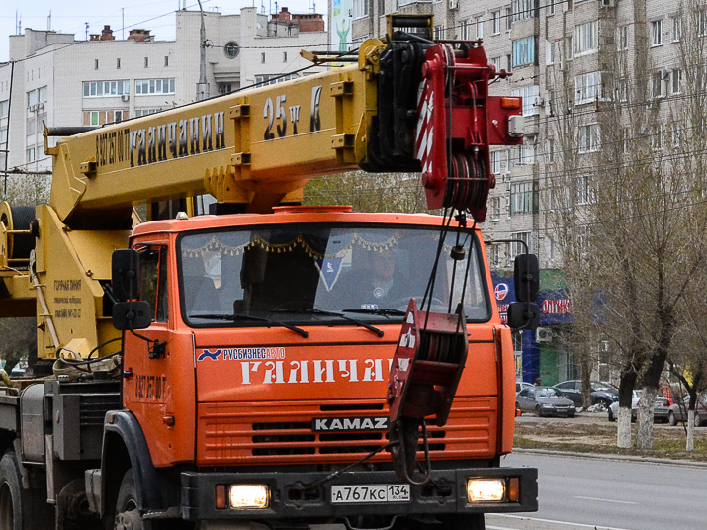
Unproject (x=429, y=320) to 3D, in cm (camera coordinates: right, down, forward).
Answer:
(40, 30, 867)

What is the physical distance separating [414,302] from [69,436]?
9.18 feet

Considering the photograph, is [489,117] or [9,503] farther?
[9,503]

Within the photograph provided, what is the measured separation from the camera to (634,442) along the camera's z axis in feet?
137

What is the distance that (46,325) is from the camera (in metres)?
12.9

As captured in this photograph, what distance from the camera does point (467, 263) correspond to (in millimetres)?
9915

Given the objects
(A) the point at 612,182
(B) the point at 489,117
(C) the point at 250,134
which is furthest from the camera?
(A) the point at 612,182

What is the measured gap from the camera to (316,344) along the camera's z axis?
30.6ft

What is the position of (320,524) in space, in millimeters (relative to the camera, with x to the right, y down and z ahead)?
(-186, 1485, 9274)

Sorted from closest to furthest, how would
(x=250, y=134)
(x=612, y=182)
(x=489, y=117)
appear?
1. (x=489, y=117)
2. (x=250, y=134)
3. (x=612, y=182)

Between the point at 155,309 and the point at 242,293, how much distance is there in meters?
0.58

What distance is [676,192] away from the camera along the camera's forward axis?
3810 cm

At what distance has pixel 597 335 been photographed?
133 feet

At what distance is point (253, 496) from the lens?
29.7 ft

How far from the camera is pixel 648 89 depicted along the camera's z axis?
1703 inches

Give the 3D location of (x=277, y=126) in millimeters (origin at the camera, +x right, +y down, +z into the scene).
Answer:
(-474, -865, 10110)

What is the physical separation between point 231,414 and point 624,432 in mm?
31008

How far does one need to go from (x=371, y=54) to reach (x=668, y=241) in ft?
95.5

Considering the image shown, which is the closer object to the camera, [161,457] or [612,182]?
[161,457]

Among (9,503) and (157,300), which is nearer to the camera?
(157,300)

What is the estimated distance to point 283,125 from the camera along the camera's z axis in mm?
10033

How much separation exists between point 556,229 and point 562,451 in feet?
34.2

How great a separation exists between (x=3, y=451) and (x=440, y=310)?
4.64 m
